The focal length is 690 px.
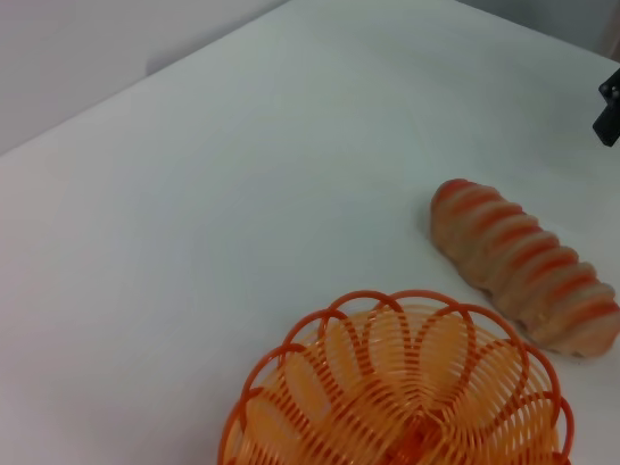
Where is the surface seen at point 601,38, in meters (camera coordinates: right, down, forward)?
(0.342, -0.229, 0.813)

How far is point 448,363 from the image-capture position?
339mm

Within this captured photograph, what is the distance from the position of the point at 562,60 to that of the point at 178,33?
396 millimetres

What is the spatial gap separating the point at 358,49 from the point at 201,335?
375mm

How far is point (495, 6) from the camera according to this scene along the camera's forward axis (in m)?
0.801

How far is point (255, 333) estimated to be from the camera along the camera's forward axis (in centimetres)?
36.4

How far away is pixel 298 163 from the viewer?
19.15 inches

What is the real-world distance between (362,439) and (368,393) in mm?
22

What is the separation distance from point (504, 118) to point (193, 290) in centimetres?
33.8

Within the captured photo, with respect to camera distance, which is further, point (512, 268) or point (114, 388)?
point (512, 268)

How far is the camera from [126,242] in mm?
398

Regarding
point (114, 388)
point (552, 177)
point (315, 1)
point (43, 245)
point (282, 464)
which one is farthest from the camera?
point (315, 1)

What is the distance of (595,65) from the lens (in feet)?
2.333

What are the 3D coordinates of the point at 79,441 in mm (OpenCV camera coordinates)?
(-99, 90, 302)

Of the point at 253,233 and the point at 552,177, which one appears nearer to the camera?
the point at 253,233

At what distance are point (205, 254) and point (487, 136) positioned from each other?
0.275 metres

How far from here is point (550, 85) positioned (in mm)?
656

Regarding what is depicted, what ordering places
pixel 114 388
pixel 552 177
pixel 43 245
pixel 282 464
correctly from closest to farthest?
pixel 282 464
pixel 114 388
pixel 43 245
pixel 552 177

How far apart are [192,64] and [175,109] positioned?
7.2cm

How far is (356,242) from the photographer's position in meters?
0.433

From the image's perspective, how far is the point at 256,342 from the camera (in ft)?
1.180

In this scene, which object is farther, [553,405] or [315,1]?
[315,1]

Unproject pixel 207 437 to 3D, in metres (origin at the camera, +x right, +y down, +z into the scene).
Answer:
(-0.046, 0.092, 0.315)
